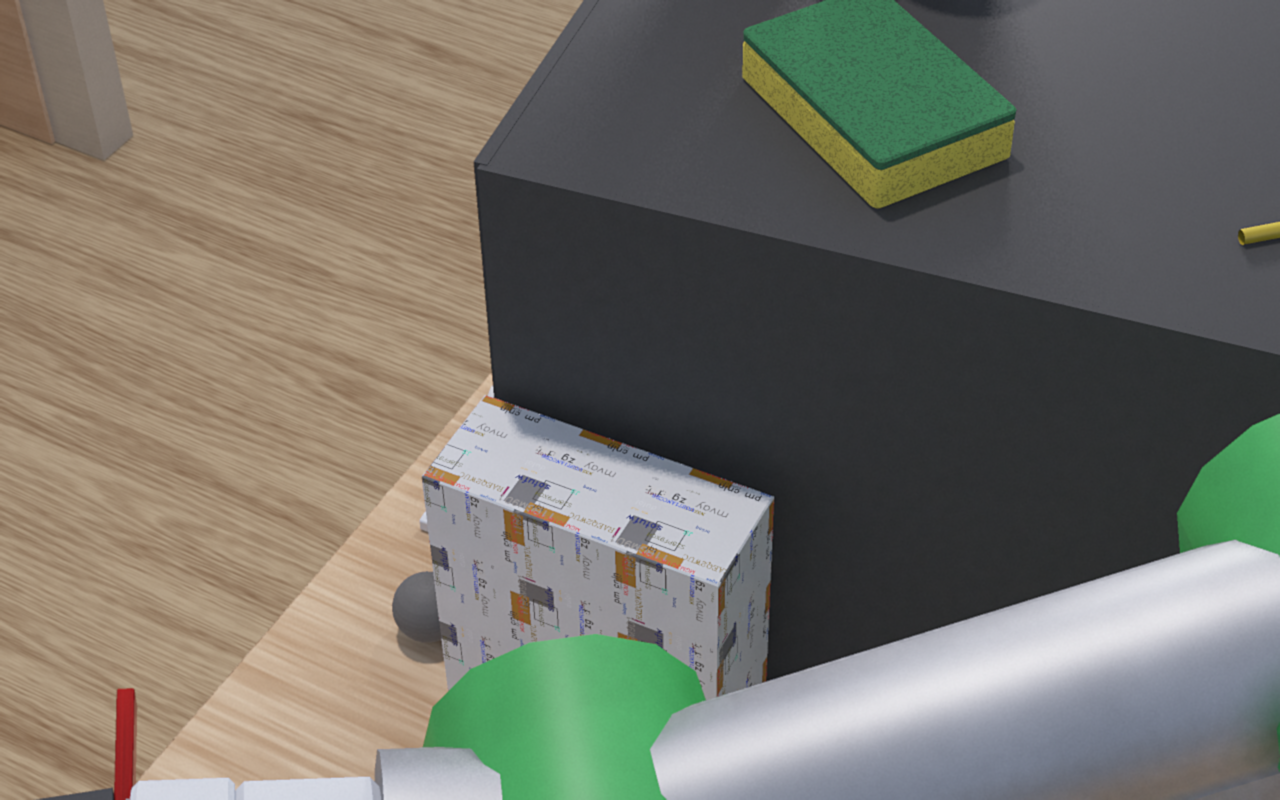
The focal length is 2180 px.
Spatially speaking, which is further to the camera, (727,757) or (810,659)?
(810,659)

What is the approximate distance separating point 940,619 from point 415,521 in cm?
35.4

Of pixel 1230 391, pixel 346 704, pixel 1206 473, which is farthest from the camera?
pixel 346 704

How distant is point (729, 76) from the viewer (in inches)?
40.50

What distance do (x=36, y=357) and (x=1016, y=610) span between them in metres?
2.08

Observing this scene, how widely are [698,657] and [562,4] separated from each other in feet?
7.22

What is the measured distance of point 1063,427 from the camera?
960mm

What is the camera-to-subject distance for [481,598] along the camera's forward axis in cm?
108.2

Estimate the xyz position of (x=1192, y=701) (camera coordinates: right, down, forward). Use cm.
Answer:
(17.4, 9.5, 68.6)

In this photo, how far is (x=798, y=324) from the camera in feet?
3.20

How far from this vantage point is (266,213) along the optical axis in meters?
2.79

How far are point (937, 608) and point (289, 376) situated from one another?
1613mm

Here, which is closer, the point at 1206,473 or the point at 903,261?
the point at 1206,473

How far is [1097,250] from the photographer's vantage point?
0.94 meters

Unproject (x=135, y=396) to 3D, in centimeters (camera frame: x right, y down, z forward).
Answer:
(-59.3, -0.4, 255.9)

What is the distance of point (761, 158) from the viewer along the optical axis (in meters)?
0.98

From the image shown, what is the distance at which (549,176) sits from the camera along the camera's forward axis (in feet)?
3.21
